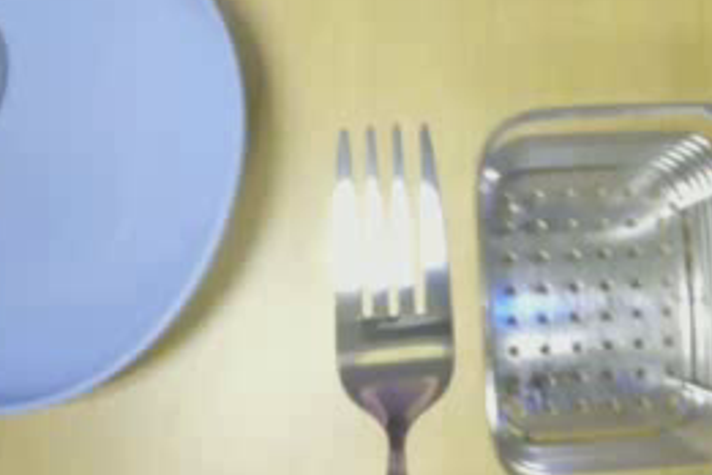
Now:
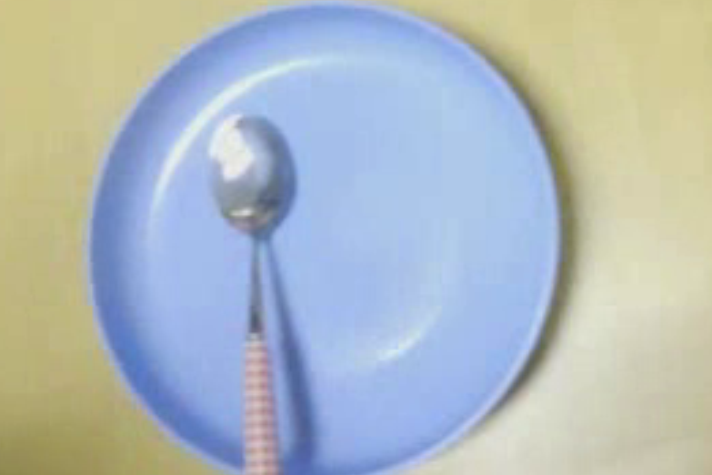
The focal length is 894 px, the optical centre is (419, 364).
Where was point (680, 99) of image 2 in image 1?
[408, 77]
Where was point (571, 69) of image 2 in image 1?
[307, 27]
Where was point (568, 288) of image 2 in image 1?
[241, 250]
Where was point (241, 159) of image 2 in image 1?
out of view
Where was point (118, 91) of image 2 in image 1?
out of view
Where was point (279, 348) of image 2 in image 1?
out of view
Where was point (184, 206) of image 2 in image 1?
out of view
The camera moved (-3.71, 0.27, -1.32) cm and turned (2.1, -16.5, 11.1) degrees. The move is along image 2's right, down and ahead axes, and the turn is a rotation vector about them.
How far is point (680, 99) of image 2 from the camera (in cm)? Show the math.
Match in image 1: (408, 77)
Lens distortion: too large to triangulate
Depth by eye ≈ 31.5 cm
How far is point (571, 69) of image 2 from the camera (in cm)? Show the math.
Match in image 1: (307, 27)
Lens distortion: too large to triangulate
Depth by eye ≈ 32.8 cm
